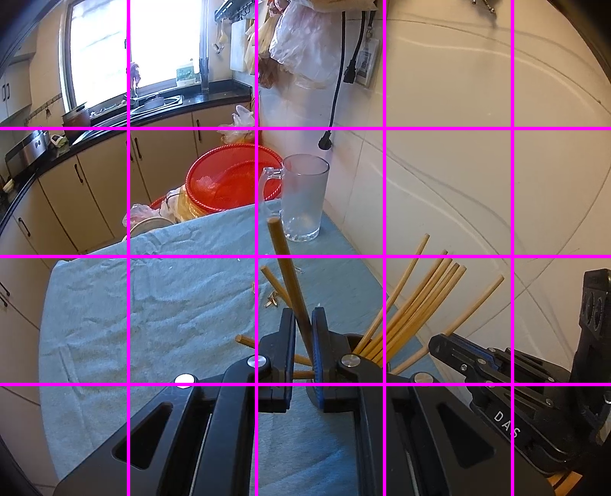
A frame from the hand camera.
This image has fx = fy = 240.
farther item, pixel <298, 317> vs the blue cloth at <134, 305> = blue cloth at <134, 305>
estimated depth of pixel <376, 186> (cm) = 50
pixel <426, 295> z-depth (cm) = 19
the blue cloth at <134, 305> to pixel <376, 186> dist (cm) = 55
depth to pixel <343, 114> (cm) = 51
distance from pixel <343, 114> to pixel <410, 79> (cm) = 23
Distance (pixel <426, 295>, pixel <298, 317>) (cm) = 14
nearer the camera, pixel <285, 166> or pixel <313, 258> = pixel <285, 166>
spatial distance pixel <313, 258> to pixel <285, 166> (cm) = 17
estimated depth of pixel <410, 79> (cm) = 30
